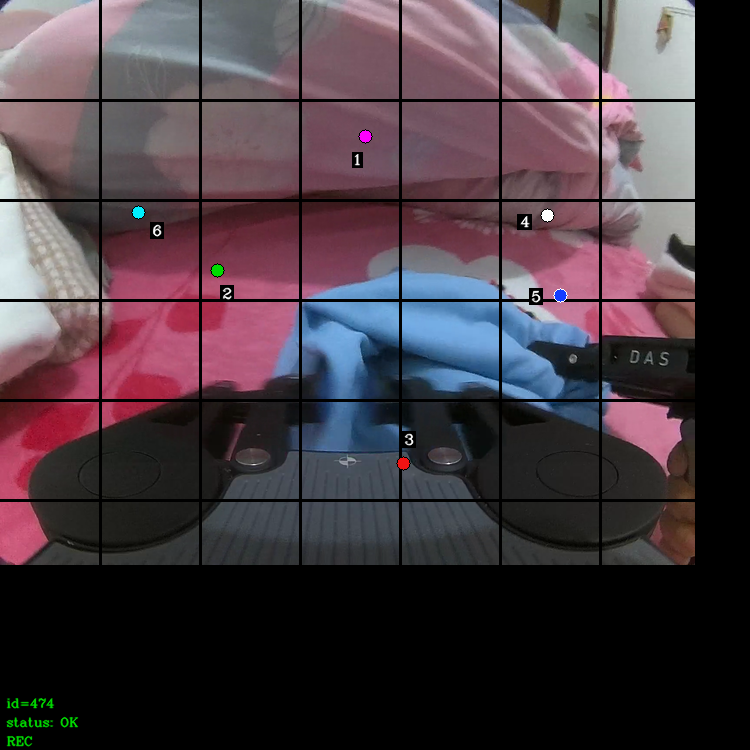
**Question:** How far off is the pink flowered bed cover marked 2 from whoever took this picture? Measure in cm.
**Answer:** 26.6

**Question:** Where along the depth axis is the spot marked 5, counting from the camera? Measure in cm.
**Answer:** 31.2

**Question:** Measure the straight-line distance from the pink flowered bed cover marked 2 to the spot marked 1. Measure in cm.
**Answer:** 16.5

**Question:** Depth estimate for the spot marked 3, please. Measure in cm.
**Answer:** 6.1

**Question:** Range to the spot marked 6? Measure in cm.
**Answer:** 26.7

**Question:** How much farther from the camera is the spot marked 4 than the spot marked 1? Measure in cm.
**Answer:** 18.9

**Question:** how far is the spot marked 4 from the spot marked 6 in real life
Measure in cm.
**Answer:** 53.1

